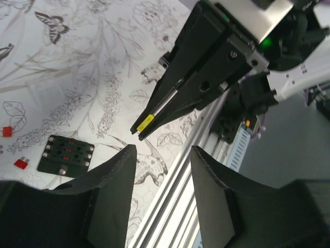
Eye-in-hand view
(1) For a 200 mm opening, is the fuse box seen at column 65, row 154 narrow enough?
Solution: Yes.
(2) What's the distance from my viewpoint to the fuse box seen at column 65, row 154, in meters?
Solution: 0.370 m.
